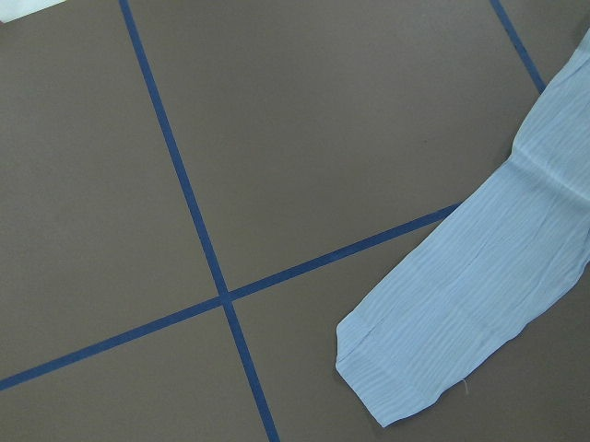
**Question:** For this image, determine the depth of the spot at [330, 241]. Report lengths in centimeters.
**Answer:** 44.4

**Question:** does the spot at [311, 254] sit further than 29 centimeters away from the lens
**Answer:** Yes.

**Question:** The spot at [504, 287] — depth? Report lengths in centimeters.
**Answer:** 42.7

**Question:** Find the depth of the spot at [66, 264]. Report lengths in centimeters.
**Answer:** 44.8

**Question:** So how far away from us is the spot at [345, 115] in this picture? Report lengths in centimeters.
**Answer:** 46.9

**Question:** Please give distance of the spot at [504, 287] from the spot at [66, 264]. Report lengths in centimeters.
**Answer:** 44.8

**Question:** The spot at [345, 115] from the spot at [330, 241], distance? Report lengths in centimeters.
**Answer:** 14.1

